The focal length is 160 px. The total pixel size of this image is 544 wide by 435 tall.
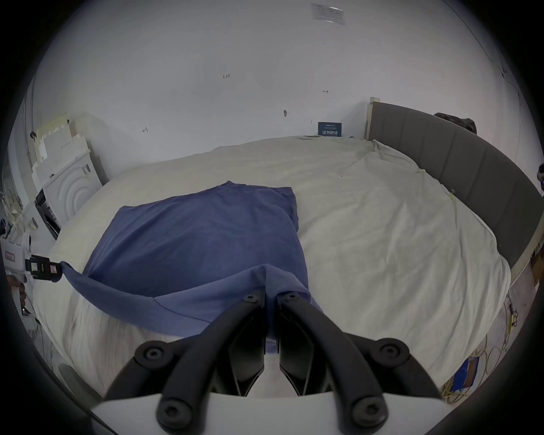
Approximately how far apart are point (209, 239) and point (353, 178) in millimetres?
473

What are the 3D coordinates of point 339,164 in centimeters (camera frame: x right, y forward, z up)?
(26.3, 57.7, 21.2)

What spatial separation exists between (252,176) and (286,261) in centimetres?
35.7

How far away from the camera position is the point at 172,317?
0.189m

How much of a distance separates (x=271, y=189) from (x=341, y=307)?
33.0 centimetres

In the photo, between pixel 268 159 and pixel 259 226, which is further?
pixel 268 159

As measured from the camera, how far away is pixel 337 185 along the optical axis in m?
0.464

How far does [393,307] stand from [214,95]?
1.194m

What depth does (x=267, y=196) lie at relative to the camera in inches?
15.74

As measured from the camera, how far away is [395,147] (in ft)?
2.144

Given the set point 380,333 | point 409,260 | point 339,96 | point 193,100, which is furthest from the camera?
point 339,96

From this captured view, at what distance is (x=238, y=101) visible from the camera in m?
0.802

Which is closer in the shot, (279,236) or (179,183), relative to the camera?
(279,236)

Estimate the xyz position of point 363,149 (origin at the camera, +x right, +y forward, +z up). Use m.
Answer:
(0.483, 0.714, 0.362)

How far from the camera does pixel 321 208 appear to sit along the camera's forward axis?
389 mm

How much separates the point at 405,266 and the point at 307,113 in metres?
1.009

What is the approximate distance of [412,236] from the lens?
29.5 centimetres

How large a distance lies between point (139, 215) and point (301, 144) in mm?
810

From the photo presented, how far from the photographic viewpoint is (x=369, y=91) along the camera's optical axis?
2.525ft

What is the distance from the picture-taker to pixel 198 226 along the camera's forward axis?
13.87 inches

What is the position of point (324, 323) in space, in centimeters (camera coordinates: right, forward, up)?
(2.4, 6.2, -4.9)

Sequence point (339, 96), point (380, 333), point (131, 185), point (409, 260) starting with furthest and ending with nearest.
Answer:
1. point (339, 96)
2. point (131, 185)
3. point (409, 260)
4. point (380, 333)

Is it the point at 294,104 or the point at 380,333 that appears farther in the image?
the point at 294,104
